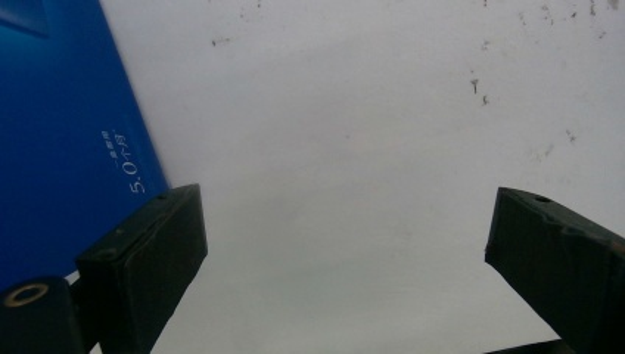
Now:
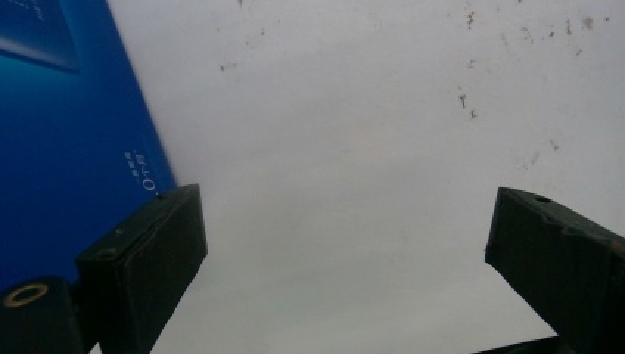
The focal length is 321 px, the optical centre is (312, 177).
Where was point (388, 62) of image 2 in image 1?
[395, 41]
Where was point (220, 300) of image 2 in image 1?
[208, 295]
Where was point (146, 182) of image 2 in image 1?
[126, 165]
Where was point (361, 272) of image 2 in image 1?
[360, 267]
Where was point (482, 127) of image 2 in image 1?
[495, 115]
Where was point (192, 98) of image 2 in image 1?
[180, 75]
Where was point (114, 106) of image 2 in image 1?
[91, 80]
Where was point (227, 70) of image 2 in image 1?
[219, 45]
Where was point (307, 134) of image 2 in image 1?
[305, 118]
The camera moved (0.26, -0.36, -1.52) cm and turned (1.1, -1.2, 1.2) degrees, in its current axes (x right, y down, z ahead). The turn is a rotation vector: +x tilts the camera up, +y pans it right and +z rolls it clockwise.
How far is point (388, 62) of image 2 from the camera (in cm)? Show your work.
Same point in image 1: (395, 41)
Lens distortion: small
Without the rotation = (395, 41) rotated by (-1.1, 1.2, -1.2) degrees = (399, 46)
Shift in y = 46 - 62 = -16 px
Pixels from centre = 46 - 177 = -131 px
Depth = (focal length * move down - pixels from centre * move ahead) / shift = (321 * (-0.36) - (-131) * (-1.52)) / (-16) = (-115.56 - 199.12) / (-16) = -314.68 / (-16) = 19.7 cm
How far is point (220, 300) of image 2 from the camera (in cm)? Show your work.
Same point in image 1: (208, 295)
Lens distortion: small
Without the rotation = (208, 295) rotated by (-1.1, 1.2, -1.2) degrees = (217, 303)
Shift in x = 217 - 220 = -3 px, too small to triangulate
Depth by eye ≈ 22.1 cm
